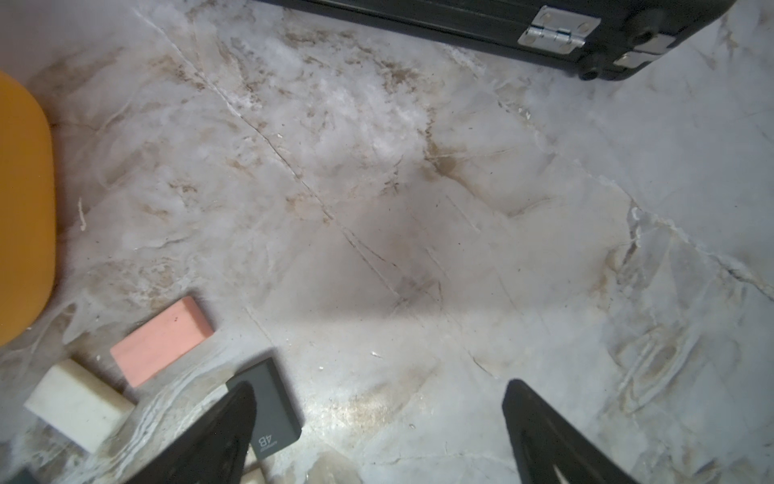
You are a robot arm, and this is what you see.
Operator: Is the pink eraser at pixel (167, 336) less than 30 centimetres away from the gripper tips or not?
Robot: yes
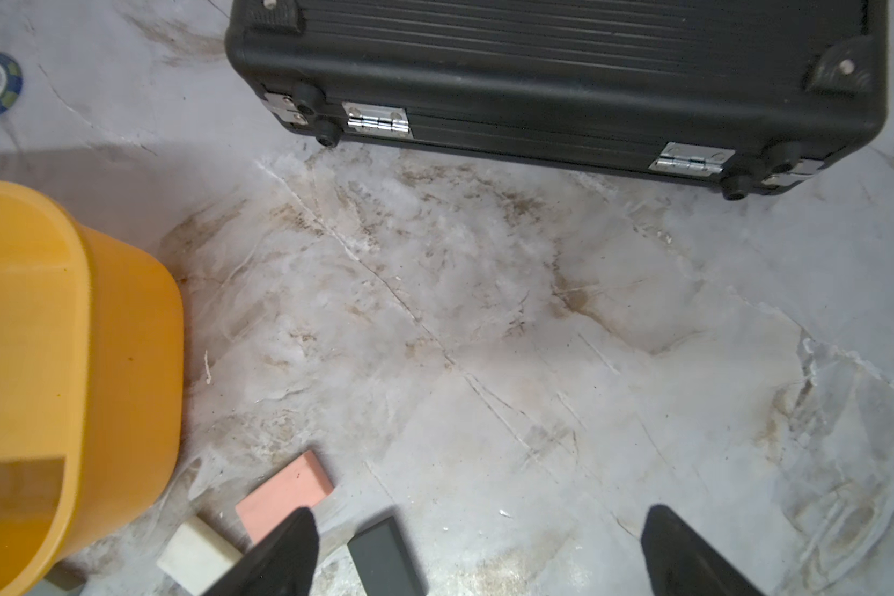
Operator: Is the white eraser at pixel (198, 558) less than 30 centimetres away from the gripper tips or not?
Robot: yes
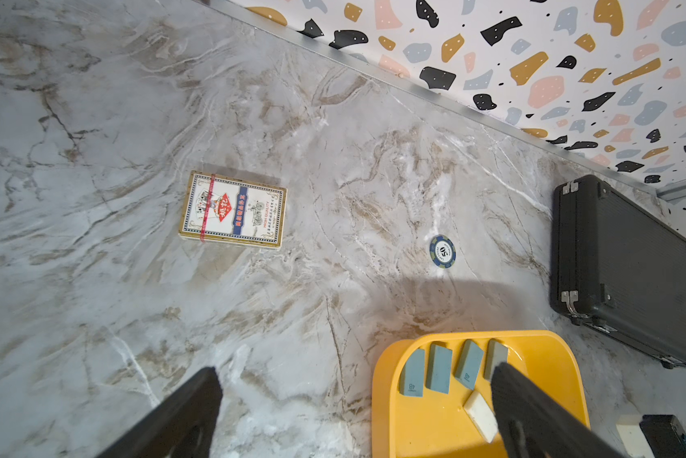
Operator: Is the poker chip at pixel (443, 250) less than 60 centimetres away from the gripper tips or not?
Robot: yes
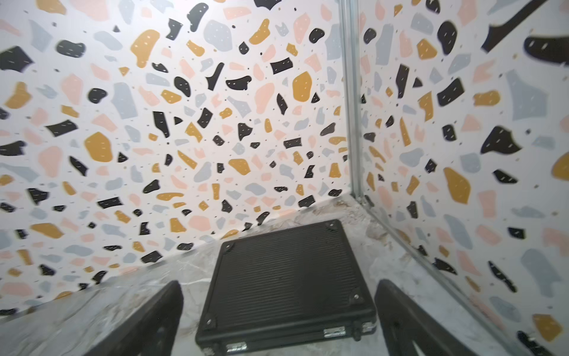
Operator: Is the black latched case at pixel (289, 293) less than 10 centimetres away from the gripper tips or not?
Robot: no
